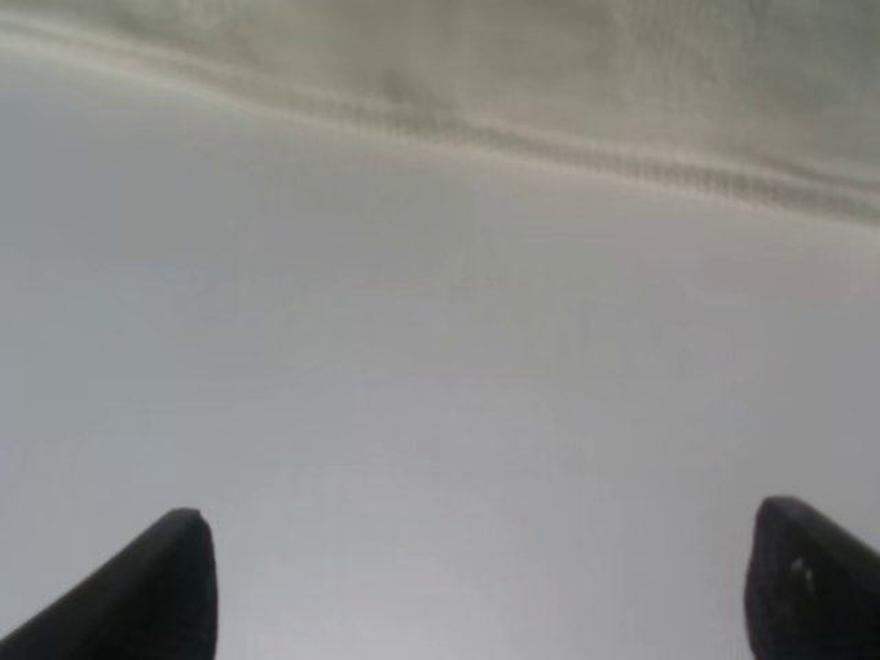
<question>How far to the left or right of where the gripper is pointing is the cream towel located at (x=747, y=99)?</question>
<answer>2.1 inches to the right</answer>
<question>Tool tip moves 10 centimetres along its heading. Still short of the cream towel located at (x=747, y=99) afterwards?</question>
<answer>No</answer>
